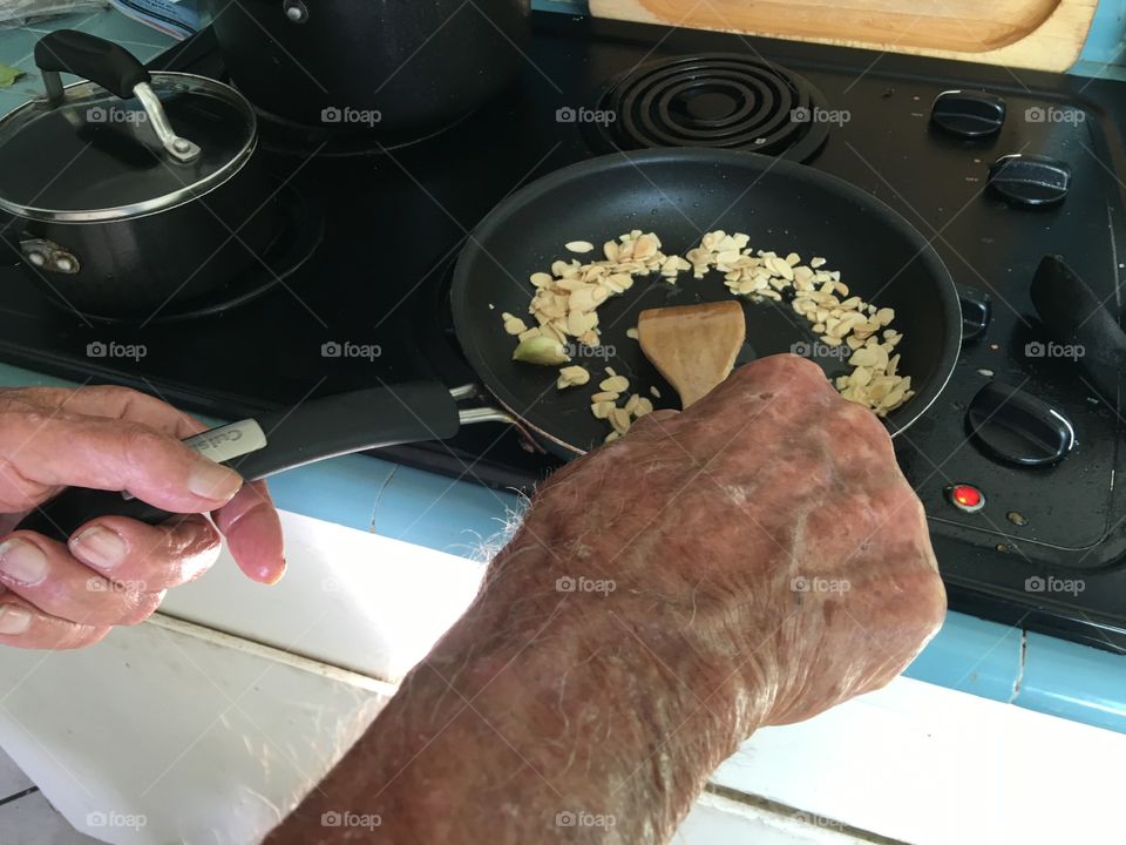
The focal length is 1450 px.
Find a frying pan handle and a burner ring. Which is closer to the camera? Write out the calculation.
Frying pan handle: pixel (278, 446), depth ≈ 67.4 cm
Burner ring: pixel (711, 107), depth ≈ 94.7 cm
Depths: 67.4 < 94.7
Closer: frying pan handle
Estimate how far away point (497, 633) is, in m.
0.61
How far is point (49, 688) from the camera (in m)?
0.99
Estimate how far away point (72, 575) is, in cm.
70.5
